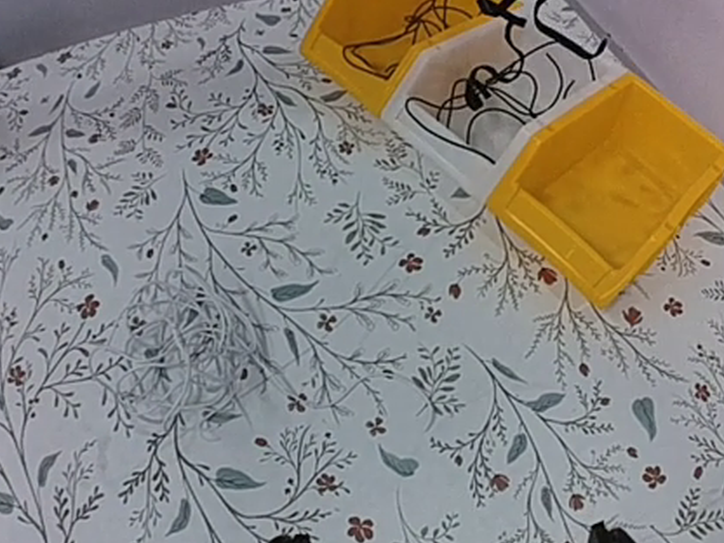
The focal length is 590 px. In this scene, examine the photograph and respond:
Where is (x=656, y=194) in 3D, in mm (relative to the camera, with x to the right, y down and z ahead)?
(263, -69, 482)

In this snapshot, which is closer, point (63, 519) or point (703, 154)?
point (63, 519)

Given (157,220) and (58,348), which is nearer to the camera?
(58,348)

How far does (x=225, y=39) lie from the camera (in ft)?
1.935

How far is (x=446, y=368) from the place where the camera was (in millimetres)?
400

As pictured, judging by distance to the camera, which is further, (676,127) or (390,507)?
(676,127)

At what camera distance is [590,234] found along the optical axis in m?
0.459

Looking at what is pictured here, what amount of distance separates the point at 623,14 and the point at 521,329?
1.432 feet

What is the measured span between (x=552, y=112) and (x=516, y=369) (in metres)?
0.197

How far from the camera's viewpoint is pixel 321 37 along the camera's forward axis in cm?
51.7

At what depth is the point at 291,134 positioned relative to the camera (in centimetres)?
51.5

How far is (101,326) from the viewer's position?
1.359ft

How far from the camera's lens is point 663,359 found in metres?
0.402

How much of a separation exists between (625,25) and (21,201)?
669 mm

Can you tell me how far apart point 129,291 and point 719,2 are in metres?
0.592

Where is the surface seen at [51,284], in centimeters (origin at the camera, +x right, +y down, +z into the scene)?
(-24.9, 1.1, 43.2)

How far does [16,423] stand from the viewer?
372 millimetres

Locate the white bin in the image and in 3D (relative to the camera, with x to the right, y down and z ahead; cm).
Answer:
[463,145], at (7.6, -9.5, 43.4)
